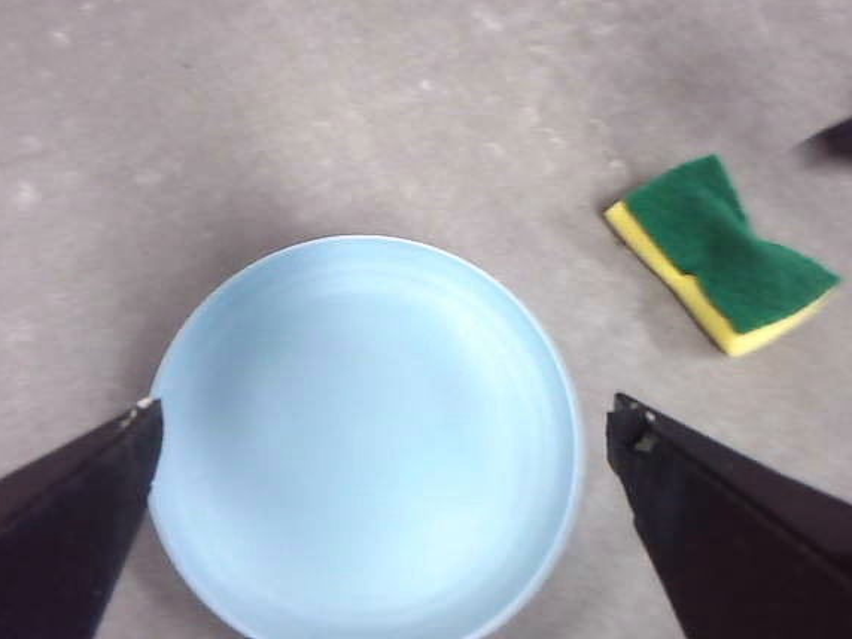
Measured against the sponge at [748, 288], does the plate at [370, 466] sit left or right in the frame? Answer in JSON.
=> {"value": "left"}
Would the fingertips go beyond being level with the sponge at [748, 288] if the gripper moved 10cm the way it points? Answer in JSON.
=> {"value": false}
As seen in the frame, should the plate at [370, 466] be carried up or down to reach the sponge at [748, 288]? Answer in JSON.
=> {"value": "up"}
i'm wondering: would 7cm forward leave the fingertips short of the plate at [370, 466]? Answer in JSON.
=> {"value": true}
